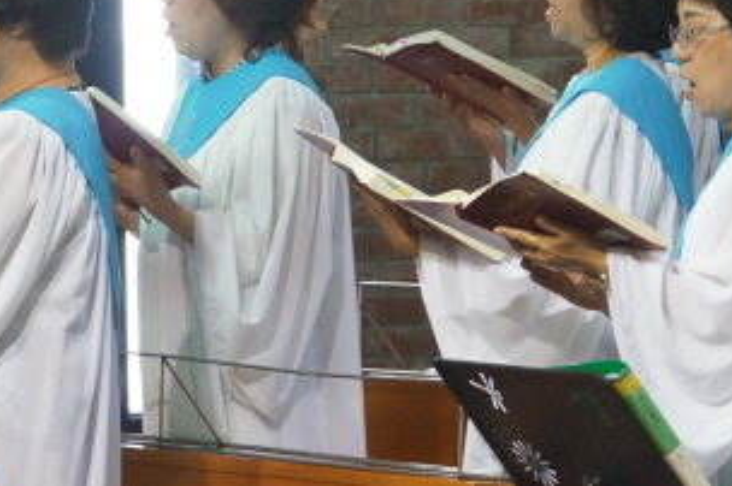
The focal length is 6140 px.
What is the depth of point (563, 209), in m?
8.365
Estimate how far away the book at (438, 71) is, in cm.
935.0
